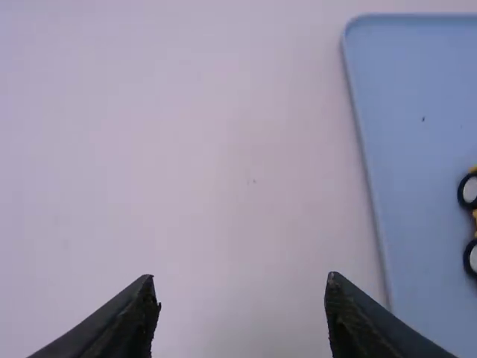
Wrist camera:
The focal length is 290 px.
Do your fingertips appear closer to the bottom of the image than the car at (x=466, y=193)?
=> Yes
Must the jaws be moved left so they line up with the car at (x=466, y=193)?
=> No
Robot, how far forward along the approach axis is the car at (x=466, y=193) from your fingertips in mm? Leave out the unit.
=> 115
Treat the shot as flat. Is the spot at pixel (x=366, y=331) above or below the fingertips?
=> Below
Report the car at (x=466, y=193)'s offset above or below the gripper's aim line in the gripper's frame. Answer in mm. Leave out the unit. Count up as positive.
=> -25
